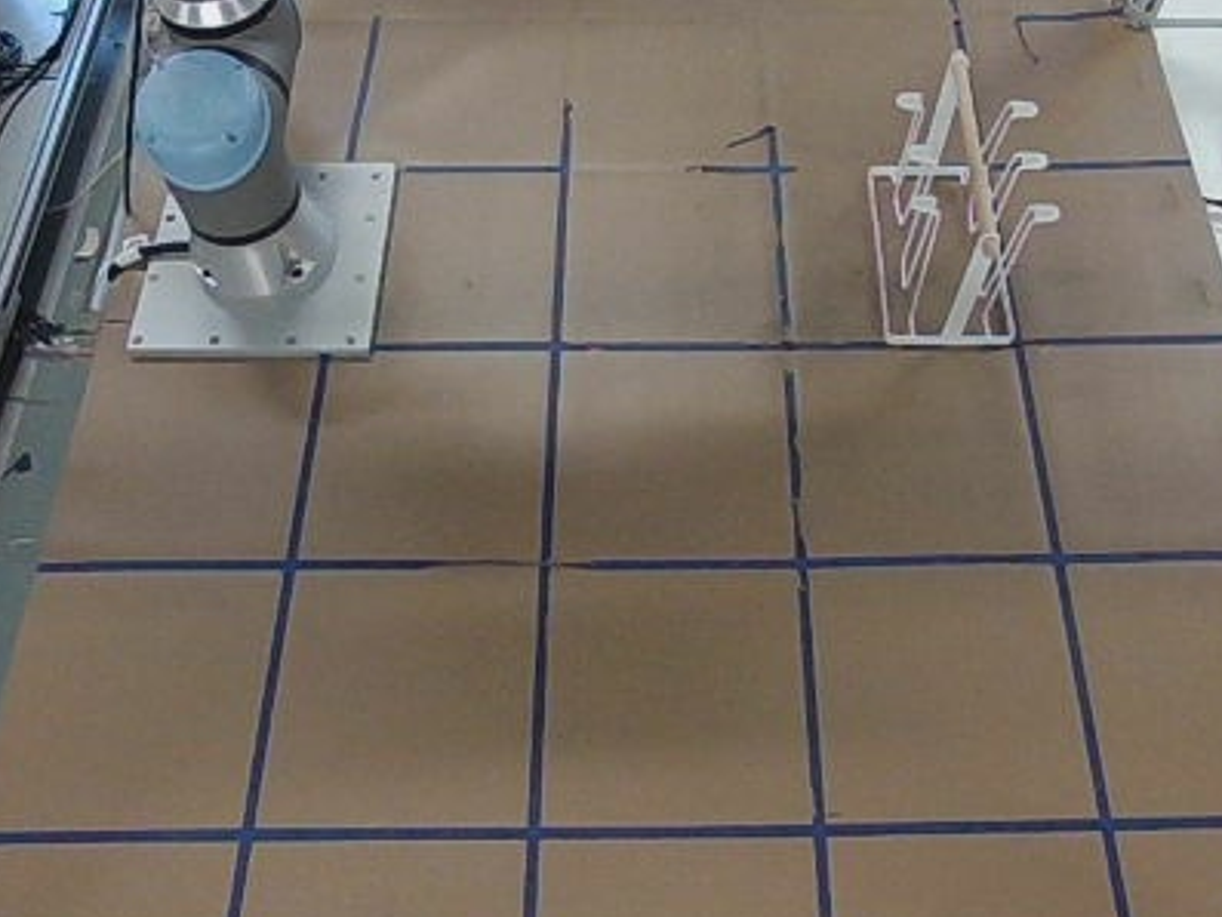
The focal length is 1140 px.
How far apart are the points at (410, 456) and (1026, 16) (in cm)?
92.7
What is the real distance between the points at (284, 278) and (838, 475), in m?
0.601
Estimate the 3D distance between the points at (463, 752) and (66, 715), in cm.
35.5
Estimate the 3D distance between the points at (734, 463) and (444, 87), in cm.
59.7
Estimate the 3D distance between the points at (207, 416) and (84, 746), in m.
0.329
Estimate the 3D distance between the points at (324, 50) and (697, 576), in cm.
81.6
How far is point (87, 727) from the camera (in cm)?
99.1
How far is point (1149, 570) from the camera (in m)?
1.051
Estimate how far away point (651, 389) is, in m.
1.156
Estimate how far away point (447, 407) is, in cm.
114.9
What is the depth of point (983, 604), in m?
1.038
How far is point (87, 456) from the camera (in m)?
1.121
